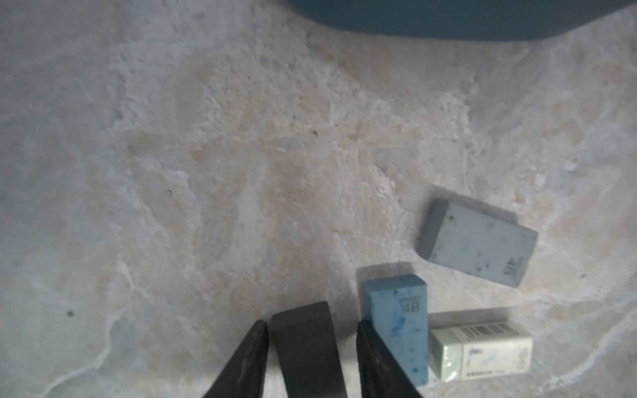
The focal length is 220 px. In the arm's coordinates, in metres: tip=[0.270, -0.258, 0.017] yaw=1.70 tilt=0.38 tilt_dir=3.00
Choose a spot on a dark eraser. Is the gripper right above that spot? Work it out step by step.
Dark eraser: pixel (307, 358)
Where the gripper would land: (314, 328)
Offset right in the picture: about -0.004 m
Offset up in the picture: about -0.009 m
Picture right, in the arm's axes = (cos(yaw), sin(yaw)) = (cos(1.70), sin(1.70)) = (-0.129, 0.992)
Picture up, in the arm's axes = (-sin(yaw), cos(yaw)) = (-0.992, -0.129)
Move = offset right * picture right + offset up * picture up = -0.004 * (-0.129, 0.992) + (-0.009) * (-0.992, -0.129) = (0.009, -0.003) m
New position = tip + move = (0.270, -0.258) + (0.009, -0.003) = (0.279, -0.261) m
Distance to move = sqrt(0.009^2 + (-0.003)^2) = 0.009 m
Lined up (within 0.02 m)? 0.009 < 0.02, so yes
